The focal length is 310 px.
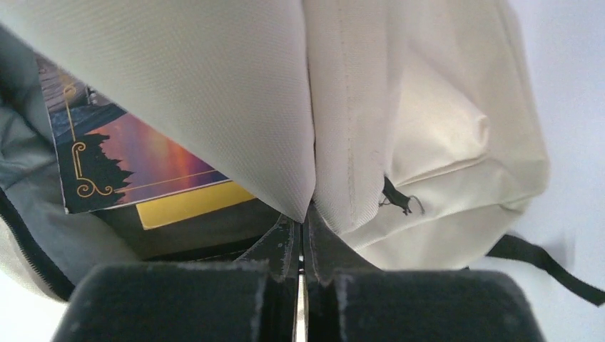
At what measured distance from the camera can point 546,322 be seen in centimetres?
33.6

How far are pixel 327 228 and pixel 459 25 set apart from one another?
22.8cm

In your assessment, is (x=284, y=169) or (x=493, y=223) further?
(x=493, y=223)

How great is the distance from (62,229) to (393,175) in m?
0.232

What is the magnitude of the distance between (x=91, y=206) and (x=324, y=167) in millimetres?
134

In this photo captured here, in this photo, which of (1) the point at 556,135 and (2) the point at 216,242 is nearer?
(2) the point at 216,242

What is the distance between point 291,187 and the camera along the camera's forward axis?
0.124 meters

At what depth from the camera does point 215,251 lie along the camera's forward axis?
0.223 metres

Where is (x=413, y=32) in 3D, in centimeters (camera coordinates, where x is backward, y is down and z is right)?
(-23.5, -10.7, 8.3)

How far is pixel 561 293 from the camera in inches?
13.49

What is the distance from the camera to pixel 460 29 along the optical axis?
24.6cm

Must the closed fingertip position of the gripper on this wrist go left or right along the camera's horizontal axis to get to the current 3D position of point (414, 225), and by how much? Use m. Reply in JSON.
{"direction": "right", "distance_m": 0.086}

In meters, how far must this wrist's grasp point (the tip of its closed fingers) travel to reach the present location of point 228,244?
0.101

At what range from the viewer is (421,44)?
0.238 m

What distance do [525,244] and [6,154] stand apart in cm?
45.8

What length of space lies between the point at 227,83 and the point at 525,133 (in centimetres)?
23.4

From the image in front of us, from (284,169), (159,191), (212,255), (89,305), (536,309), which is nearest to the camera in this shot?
(89,305)

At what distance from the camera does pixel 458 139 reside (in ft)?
0.775

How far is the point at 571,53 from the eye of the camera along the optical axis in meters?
0.355

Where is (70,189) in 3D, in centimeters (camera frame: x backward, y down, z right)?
(-17.1, 1.1, -13.2)

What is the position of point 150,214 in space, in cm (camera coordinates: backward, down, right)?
(-18.4, 2.6, -9.3)

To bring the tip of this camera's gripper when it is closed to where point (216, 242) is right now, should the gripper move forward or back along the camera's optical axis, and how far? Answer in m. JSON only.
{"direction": "forward", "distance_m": 0.074}

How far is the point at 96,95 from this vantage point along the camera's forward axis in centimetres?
17.8

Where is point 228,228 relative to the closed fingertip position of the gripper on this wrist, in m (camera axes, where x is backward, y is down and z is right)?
(-0.075, 0.025, -0.054)

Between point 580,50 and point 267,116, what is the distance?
430 mm

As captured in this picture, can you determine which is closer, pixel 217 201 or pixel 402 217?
pixel 217 201

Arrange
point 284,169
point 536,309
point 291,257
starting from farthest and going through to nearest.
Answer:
point 536,309
point 284,169
point 291,257
